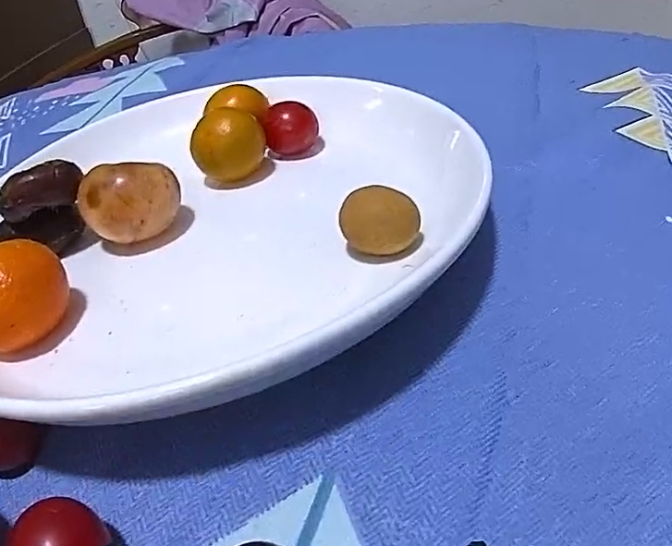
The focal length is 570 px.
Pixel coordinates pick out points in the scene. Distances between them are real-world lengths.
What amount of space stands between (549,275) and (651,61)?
1.013 ft

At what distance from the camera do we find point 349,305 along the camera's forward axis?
0.650 ft

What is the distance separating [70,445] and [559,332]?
17.7cm

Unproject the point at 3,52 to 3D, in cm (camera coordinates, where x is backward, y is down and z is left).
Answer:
(-105.1, -53.9, 71.0)

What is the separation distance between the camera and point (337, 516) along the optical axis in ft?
0.480

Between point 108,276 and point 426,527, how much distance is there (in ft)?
0.556

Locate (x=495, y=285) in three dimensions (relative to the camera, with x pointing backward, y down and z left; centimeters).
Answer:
(-21.4, 0.3, -6.1)

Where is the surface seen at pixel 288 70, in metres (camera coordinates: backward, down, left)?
(-0.419, -0.158, 0.033)

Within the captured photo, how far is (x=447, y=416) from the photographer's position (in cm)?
16.9

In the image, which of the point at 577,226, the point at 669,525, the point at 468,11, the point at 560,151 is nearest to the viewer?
the point at 669,525

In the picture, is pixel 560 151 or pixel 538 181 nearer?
pixel 538 181

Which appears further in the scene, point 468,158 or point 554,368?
point 468,158

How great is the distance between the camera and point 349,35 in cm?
46.8

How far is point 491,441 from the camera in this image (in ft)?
0.526

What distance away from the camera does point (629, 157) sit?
0.285m

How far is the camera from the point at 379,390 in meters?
0.180

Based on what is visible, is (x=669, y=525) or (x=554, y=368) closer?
(x=669, y=525)

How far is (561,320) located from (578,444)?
5.4 centimetres

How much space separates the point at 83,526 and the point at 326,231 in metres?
0.152

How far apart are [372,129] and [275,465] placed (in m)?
0.188

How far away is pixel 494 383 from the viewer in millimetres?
177

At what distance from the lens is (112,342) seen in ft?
0.664

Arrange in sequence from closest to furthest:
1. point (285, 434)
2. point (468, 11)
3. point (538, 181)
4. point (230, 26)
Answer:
point (285, 434) → point (538, 181) → point (230, 26) → point (468, 11)
